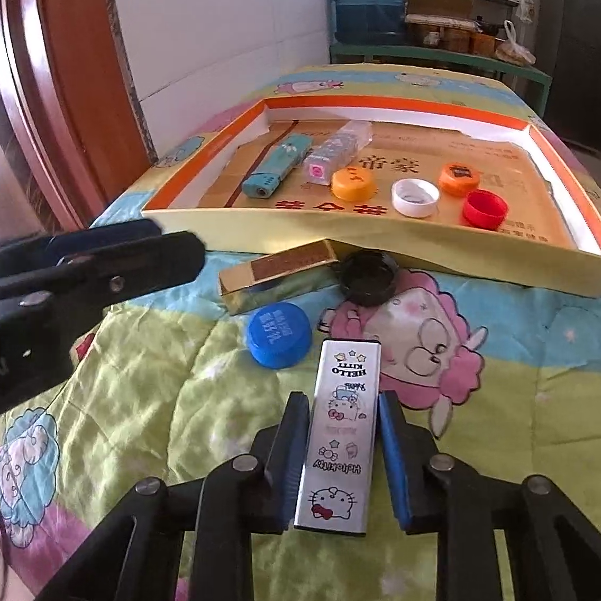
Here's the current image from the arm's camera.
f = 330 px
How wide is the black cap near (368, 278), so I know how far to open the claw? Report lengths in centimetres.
3.1
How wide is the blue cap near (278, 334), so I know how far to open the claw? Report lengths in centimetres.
3.1
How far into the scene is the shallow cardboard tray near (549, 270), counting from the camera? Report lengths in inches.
6.0
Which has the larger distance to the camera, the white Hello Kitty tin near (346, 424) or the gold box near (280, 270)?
gold box
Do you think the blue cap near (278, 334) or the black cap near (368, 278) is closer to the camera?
blue cap
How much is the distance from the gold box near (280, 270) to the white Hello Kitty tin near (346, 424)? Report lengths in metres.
0.081
